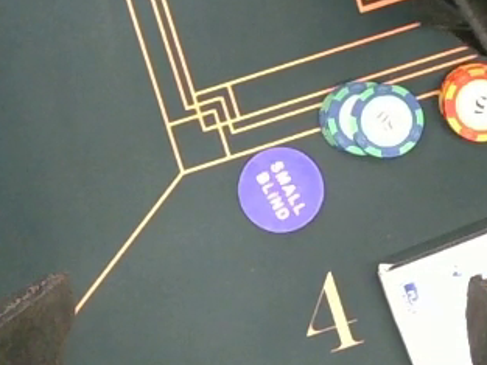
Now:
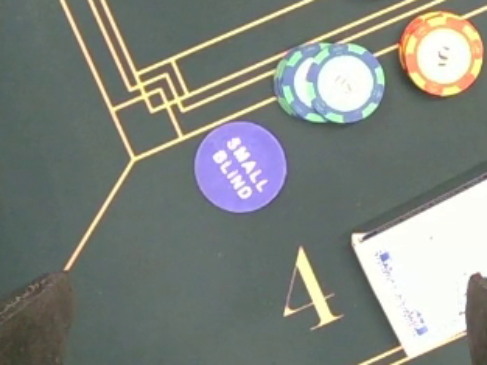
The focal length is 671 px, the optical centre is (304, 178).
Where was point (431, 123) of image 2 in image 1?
[464, 166]
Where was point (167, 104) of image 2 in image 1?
[219, 125]
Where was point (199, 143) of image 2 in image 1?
[245, 163]
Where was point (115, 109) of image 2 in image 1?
[171, 124]
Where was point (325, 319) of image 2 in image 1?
[346, 342]
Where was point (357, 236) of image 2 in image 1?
[383, 266]
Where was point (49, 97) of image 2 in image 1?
[112, 107]
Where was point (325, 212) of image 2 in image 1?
[357, 239]
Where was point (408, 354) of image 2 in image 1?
out of view
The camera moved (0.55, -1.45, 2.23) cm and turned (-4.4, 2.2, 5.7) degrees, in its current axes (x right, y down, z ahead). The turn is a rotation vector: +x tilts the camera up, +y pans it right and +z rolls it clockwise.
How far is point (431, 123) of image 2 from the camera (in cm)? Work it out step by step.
In image 1: (464, 166)
Lens distortion: small
Corrected for the turn = (464, 166) rotated by (4.4, -2.2, -5.7) degrees = (433, 100)
Disparity in y = 100 − 123 = -23 px
Pixels from centre = 100 − 178 = -78 px
Depth = (focal length × move down − pixels from centre × move ahead) ÷ disparity = (671 × (-1.45) − (-78) × 2.23) ÷ (-23) = (-972.95 − (-173.94)) ÷ (-23) = -799.01 ÷ (-23) = 34.7 cm
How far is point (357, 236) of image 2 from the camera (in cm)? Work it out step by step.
In image 1: (383, 266)
Lens distortion: small
Corrected for the turn = (383, 266) rotated by (4.4, -2.2, -5.7) degrees = (362, 207)
Disparity in y = 207 − 236 = -29 px
Pixels from centre = 207 − 178 = 29 px
Depth = (focal length × move down − pixels from centre × move ahead) ÷ disparity = (671 × (-1.45) − 29 × 2.23) ÷ (-29) = (-972.95 − 64.67) ÷ (-29) = -1037.62 ÷ (-29) = 35.8 cm
